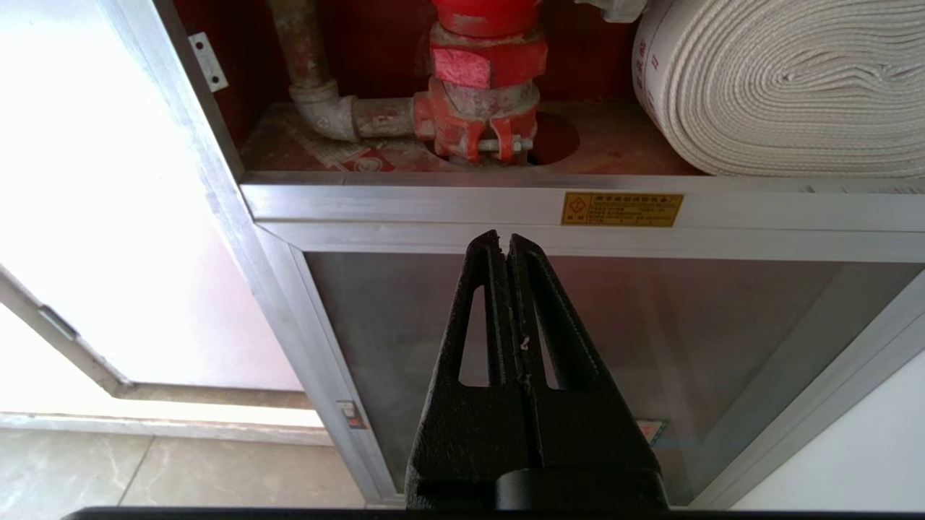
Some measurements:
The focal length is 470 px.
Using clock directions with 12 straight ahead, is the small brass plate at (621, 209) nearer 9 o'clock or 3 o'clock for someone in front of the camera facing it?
9 o'clock

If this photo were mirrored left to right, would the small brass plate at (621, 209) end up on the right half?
no

